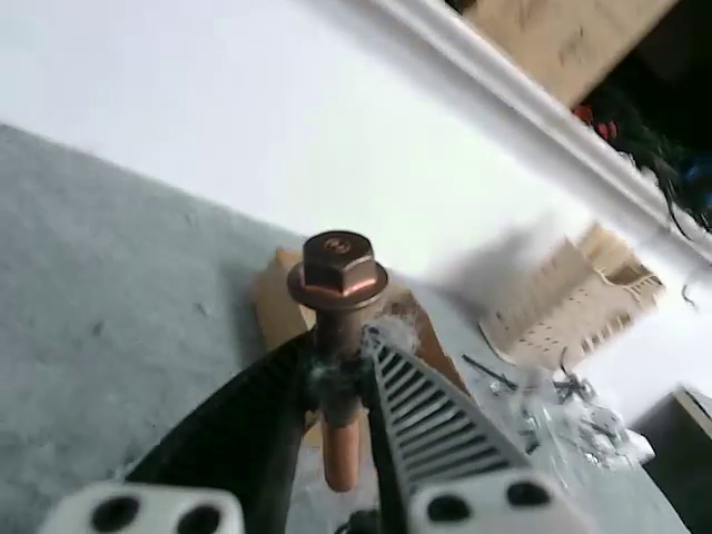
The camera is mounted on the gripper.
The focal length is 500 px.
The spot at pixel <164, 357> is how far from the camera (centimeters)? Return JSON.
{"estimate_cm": 34.3}
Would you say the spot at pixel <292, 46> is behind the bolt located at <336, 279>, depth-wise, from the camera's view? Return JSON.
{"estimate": true}
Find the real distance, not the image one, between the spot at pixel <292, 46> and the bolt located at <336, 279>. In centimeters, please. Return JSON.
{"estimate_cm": 44.2}
